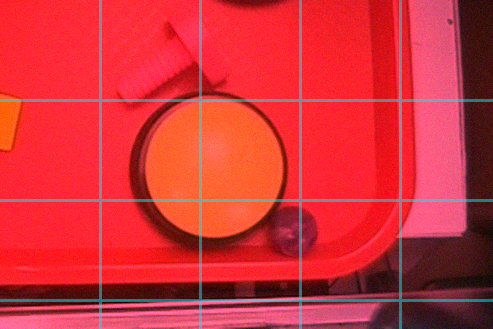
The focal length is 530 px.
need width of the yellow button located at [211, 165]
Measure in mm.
80 mm

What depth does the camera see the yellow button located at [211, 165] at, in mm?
265 mm

